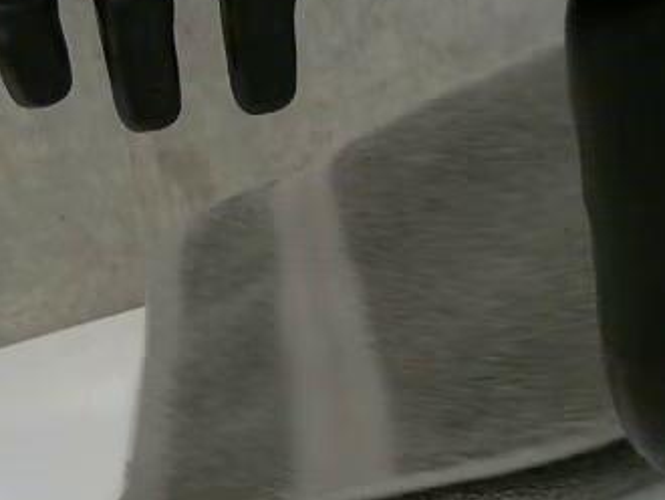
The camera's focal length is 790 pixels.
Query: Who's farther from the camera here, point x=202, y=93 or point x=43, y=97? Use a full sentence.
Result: When point x=202, y=93 and point x=43, y=97 are compared by camera distance, the farther is point x=202, y=93.
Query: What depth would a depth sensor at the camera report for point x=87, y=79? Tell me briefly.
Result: Along the camera's viewing axis, point x=87, y=79 is 24.7 in out.
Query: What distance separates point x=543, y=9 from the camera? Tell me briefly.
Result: The picture puts point x=543, y=9 at a depth of 33.2 in.
